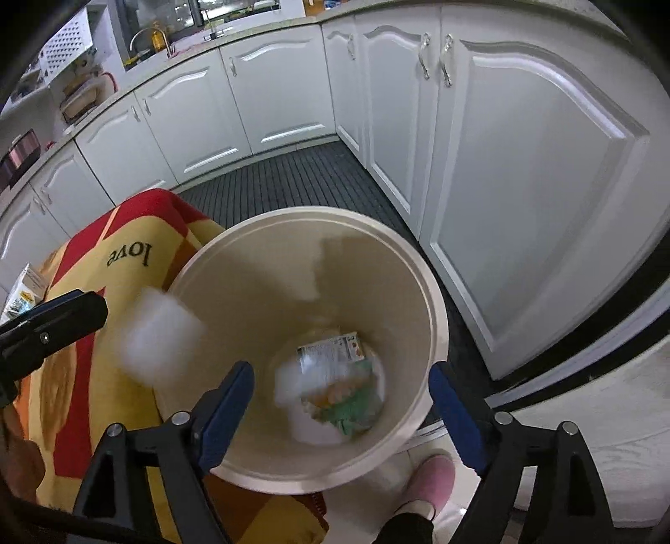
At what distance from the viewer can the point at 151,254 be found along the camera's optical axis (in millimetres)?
194

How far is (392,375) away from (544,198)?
336mm

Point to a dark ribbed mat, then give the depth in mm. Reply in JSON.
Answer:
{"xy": [292, 179], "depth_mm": 1085}

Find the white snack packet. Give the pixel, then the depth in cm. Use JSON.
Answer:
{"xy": [335, 376], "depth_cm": 39.1}

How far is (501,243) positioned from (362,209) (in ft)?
2.00

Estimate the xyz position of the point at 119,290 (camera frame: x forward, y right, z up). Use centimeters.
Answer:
(15.5, -17.8, 0.5)

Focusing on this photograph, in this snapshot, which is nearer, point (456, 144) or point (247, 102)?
point (456, 144)

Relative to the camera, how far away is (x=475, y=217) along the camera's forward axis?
43.5 cm

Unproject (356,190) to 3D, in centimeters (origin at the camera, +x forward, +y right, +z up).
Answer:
(98.1, 7.6, 43.1)

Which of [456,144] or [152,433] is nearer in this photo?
[152,433]

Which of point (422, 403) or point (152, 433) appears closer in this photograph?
point (152, 433)

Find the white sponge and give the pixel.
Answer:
(161, 334)

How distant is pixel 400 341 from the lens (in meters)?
0.30

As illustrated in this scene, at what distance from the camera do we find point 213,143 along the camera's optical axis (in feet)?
3.48

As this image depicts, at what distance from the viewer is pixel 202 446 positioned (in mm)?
61

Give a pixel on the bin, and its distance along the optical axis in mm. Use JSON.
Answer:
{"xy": [435, 301], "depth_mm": 192}

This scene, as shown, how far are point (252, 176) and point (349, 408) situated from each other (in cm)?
119.5

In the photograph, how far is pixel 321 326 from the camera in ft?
1.44

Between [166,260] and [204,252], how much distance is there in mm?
45

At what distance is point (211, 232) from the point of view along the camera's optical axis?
33.0 cm

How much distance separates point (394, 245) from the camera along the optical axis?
0.757 ft
